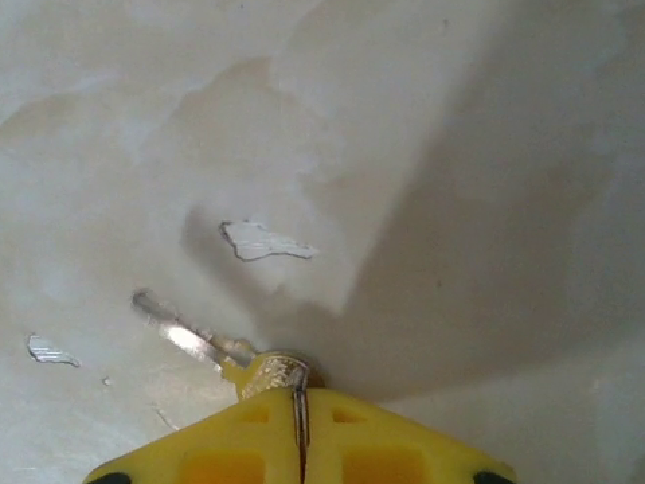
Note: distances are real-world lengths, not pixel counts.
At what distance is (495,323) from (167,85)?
0.068 meters

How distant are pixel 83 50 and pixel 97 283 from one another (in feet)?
0.142

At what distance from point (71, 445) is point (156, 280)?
1.76 inches

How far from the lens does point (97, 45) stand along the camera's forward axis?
0.088 metres

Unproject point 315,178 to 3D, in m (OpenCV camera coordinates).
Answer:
(-0.001, -0.011, 0.088)

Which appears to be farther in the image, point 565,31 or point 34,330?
point 34,330

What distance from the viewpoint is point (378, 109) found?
0.273ft

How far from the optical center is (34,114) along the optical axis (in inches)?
3.69

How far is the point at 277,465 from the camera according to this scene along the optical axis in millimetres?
67

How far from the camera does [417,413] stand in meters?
0.095

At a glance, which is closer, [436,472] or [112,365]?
[436,472]

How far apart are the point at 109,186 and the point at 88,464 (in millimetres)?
61

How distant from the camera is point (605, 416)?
0.089 metres

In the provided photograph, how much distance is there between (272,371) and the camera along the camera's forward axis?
96mm

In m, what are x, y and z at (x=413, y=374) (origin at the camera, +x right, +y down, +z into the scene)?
(0.016, 0.023, 0.094)

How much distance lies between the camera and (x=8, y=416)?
11.3 cm

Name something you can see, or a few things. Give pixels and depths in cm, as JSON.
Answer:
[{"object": "small silvery key", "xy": [183, 335], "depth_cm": 10.0}]
